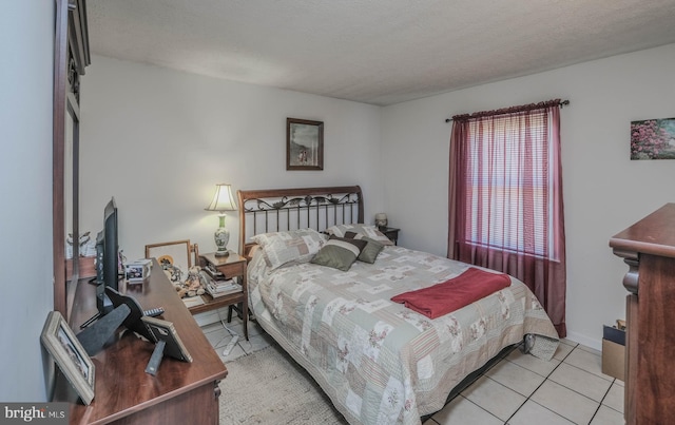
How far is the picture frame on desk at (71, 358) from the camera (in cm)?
92.0
